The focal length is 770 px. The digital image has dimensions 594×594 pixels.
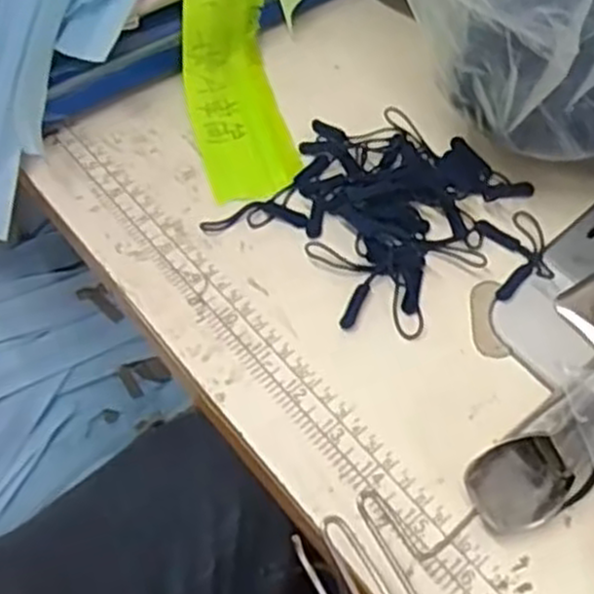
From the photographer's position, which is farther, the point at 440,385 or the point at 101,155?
the point at 101,155

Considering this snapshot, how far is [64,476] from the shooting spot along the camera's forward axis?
2.052 feet

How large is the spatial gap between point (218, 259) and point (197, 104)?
4.38 inches

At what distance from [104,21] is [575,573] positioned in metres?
0.36

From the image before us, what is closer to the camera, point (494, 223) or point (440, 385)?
point (440, 385)

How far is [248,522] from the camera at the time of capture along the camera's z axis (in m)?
0.58

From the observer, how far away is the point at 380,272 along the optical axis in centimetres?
39.4

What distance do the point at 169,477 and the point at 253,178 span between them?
23.8 cm

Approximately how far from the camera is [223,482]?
558mm

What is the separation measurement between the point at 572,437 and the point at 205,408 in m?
0.16

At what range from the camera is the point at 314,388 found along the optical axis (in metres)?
0.37

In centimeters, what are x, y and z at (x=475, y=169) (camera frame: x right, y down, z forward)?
(10.1, -7.2, 42.4)

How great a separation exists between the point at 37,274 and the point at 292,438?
14.03 inches

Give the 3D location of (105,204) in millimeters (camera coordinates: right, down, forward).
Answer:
(-106, -52, 427)

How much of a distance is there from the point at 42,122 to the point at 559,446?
0.32m

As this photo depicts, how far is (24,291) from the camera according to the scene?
0.63 m

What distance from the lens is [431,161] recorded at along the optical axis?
0.42m

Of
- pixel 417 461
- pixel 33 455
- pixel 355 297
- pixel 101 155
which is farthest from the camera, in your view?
pixel 33 455

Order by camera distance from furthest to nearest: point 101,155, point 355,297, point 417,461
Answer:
point 101,155 > point 355,297 > point 417,461

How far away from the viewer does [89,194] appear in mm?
429

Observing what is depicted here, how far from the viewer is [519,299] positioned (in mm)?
387

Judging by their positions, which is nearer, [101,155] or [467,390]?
[467,390]

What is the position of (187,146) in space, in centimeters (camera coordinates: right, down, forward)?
(-6.4, -8.9, 44.4)
